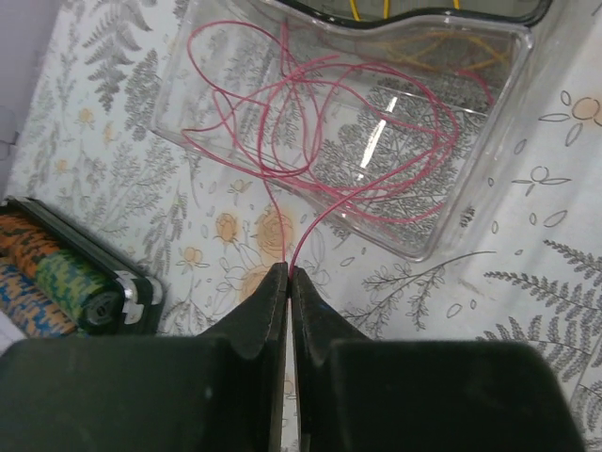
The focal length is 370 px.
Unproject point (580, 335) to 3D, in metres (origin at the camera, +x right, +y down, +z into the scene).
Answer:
(0.120, 0.044, 0.152)

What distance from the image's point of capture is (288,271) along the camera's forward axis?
0.13m

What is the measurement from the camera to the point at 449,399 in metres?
0.03

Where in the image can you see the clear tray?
(470, 217)

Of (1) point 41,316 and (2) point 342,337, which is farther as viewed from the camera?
(1) point 41,316

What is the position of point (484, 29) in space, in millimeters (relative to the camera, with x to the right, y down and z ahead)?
(62, -64, 117)

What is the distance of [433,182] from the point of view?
185 mm

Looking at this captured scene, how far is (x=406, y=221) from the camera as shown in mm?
190

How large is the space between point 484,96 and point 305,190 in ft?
0.34

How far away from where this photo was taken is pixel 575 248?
0.15 metres

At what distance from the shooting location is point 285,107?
0.762 feet

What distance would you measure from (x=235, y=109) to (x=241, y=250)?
0.316 ft

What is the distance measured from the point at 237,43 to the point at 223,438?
0.27 metres

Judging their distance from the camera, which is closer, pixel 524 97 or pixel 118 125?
pixel 524 97

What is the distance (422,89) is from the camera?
0.621ft

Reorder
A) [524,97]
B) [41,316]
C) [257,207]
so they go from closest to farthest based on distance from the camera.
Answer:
[524,97]
[257,207]
[41,316]

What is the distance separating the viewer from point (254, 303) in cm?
9.9

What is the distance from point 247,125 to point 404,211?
12.0 centimetres
